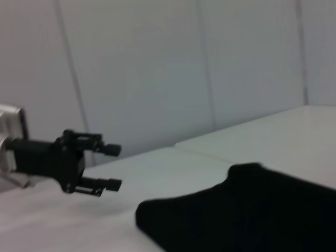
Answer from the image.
deeper of the spot at pixel (157, 19) and the cloth located at (247, 215): spot at pixel (157, 19)
farther one between the spot at pixel (220, 125) and the spot at pixel (246, 218): spot at pixel (220, 125)
sensor-to-spot at pixel (167, 141) distance (cm): 94.0
